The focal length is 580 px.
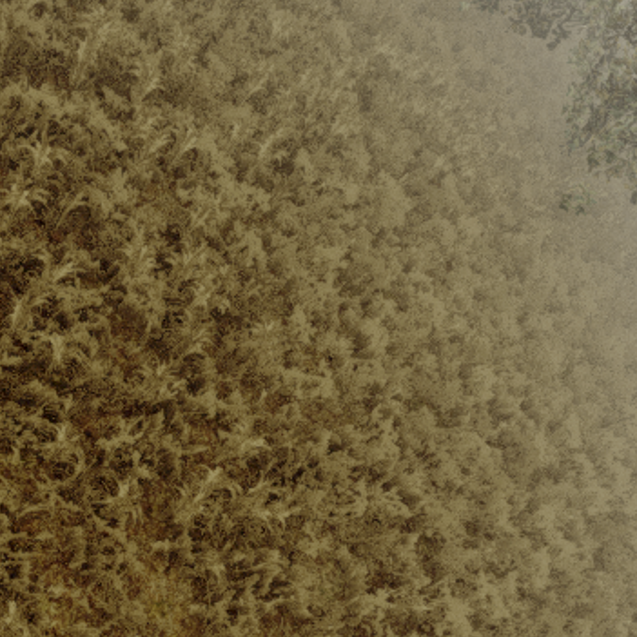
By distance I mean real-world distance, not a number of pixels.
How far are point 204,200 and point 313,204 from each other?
190cm

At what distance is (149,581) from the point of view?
16.7ft

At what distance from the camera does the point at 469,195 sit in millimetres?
11863

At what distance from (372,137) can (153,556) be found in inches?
317

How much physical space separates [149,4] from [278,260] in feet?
12.1

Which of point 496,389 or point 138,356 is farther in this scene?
point 496,389

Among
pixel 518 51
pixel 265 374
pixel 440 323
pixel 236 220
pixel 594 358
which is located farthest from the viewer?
pixel 518 51

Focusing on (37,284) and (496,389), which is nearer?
(37,284)

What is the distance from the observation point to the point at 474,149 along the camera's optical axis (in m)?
11.8

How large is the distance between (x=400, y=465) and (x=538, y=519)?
8.63 feet

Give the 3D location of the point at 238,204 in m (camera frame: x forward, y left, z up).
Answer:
(7.56, 0.99, 1.41)

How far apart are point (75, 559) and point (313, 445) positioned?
2.63m

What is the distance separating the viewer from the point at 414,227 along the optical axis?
9.80 meters

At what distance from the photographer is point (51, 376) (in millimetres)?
5481

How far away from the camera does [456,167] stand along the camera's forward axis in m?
11.7

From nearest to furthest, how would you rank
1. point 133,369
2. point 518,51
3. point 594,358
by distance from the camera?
point 133,369, point 594,358, point 518,51

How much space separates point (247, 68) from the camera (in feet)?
29.5

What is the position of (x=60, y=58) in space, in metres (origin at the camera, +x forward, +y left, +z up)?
(7.25, 3.01, 3.01)

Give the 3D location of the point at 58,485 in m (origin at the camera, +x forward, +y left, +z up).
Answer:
(4.87, 2.17, -1.42)

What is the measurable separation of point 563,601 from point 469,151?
8328mm

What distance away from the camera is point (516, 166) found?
13.4m

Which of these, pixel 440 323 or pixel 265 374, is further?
pixel 440 323

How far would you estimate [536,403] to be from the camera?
384 inches
